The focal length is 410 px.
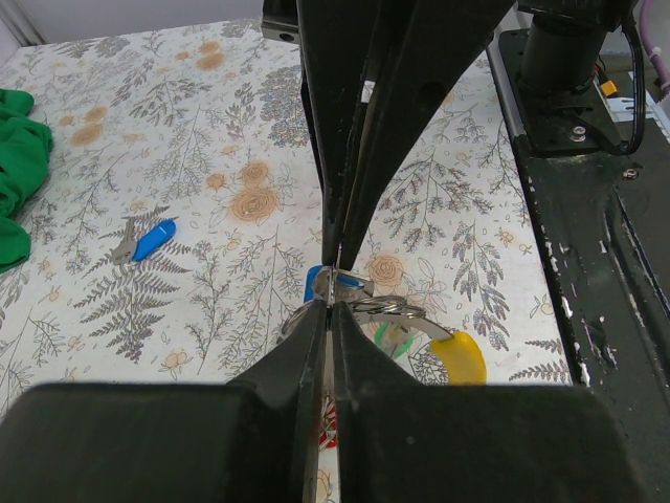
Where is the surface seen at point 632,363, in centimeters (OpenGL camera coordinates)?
(18.1, -6.5, -24.7)

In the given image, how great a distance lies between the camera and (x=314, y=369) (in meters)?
0.086

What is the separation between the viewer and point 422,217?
336 mm

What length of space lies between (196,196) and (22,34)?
588 millimetres

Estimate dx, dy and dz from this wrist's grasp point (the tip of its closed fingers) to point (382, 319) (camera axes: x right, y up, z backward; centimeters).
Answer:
(2.1, -0.5, -0.5)

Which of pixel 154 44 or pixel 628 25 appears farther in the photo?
pixel 154 44

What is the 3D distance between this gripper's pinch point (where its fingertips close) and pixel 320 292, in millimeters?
9

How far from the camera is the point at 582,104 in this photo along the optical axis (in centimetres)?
36.7

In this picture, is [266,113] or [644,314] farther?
[266,113]

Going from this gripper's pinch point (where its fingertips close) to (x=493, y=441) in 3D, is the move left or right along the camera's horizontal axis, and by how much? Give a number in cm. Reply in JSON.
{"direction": "right", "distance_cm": 1.6}

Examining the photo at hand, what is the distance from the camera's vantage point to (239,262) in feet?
1.107

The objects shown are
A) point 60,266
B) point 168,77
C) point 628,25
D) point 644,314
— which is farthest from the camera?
point 168,77

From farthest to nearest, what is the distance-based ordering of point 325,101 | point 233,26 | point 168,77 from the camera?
point 233,26, point 168,77, point 325,101

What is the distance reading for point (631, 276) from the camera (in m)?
0.278

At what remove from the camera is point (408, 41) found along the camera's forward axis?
0.099m

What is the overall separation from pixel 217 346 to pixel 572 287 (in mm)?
255

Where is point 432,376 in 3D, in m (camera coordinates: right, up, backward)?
(0.061, -0.077, -0.262)

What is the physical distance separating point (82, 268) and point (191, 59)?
0.338 metres

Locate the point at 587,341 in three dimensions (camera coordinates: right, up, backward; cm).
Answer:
(16.0, -5.4, -25.8)

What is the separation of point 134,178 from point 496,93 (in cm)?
38.3

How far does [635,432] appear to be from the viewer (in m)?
0.226

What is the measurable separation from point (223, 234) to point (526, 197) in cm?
26.0

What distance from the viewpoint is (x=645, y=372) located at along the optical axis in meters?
0.243

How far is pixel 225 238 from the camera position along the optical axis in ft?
1.165

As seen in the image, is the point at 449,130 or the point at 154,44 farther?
the point at 154,44

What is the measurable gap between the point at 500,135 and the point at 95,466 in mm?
407

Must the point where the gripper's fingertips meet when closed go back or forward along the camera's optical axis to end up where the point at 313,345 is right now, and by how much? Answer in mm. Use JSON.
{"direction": "back", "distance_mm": 49}
